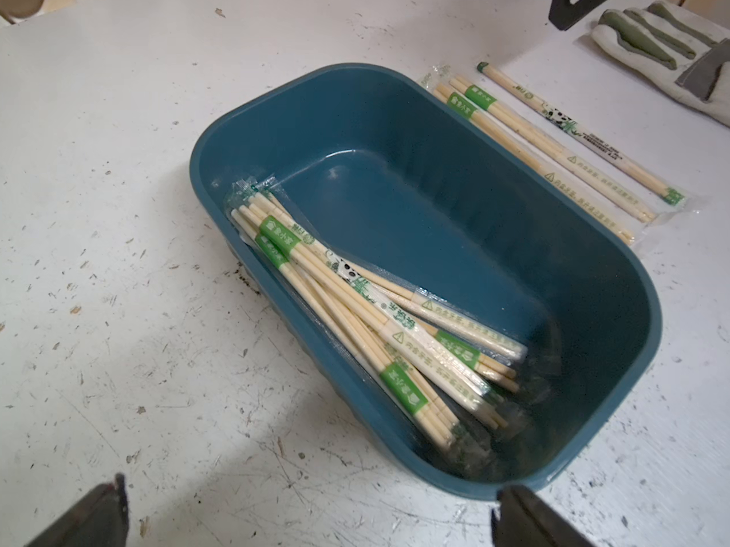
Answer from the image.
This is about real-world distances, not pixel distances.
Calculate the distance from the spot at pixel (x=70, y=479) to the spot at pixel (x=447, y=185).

11.1 inches

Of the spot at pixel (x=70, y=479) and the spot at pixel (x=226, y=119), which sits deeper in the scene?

the spot at pixel (x=226, y=119)

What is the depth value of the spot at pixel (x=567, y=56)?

16.8 inches

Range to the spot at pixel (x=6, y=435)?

7.2 inches

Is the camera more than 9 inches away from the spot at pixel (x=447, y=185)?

yes

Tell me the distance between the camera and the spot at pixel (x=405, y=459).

6.2 inches

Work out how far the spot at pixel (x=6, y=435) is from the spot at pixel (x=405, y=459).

8.4 inches

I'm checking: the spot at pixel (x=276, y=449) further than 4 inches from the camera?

yes

